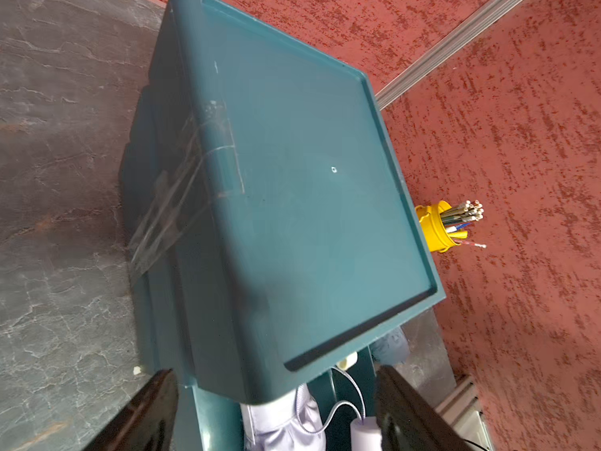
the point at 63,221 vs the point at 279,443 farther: The point at 63,221.
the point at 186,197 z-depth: 147mm.
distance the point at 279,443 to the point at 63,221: 277mm.
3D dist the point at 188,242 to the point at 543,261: 724mm.
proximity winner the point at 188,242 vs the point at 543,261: The point at 188,242.
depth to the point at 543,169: 606mm.
